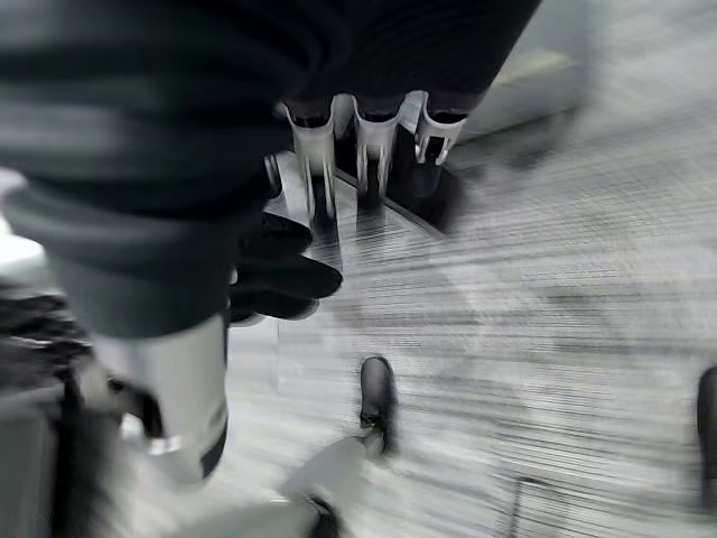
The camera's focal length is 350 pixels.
point (555, 476) depth (cm): 48.8
distance from camera to point (183, 463) (cm): 9.5
camera-nearest of point (312, 44) and point (570, 458): point (312, 44)
